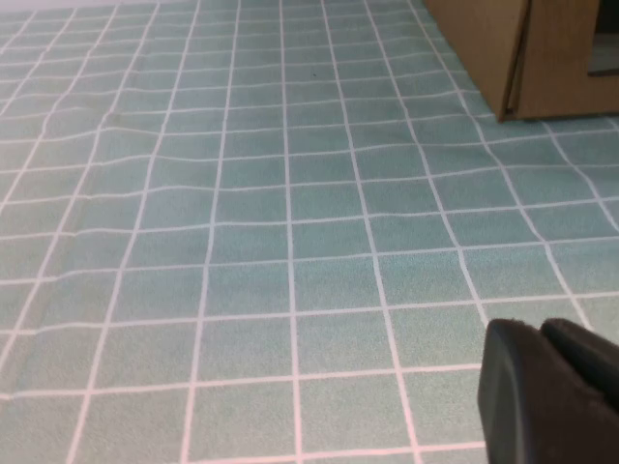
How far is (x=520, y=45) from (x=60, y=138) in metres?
0.336

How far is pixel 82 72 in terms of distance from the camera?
0.534 metres

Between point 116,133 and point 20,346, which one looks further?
point 116,133

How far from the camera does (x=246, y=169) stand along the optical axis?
1.324ft

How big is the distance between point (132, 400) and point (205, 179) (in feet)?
0.571

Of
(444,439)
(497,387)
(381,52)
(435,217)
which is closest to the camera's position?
(497,387)

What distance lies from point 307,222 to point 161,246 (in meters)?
0.088

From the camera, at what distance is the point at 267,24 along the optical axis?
611mm

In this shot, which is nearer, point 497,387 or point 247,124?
point 497,387

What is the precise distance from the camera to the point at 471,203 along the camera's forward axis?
0.363 meters

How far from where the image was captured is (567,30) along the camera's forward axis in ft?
1.257

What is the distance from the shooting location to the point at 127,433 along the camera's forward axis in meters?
0.252

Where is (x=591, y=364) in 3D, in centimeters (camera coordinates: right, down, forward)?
(4.6, 2.0, 9.5)

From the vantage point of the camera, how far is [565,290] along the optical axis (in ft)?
0.998

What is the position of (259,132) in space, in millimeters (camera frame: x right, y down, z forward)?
(-33, -81, 442)

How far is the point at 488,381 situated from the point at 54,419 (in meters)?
0.212

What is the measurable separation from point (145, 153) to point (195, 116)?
6.1cm

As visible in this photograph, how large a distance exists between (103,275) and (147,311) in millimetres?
41

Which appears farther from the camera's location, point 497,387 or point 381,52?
point 381,52

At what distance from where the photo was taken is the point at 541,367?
95 mm

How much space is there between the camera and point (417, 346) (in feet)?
0.918

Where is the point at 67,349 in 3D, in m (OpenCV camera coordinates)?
(-0.115, 0.054, 0.289)

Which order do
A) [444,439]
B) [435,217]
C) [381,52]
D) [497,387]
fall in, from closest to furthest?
[497,387] < [444,439] < [435,217] < [381,52]
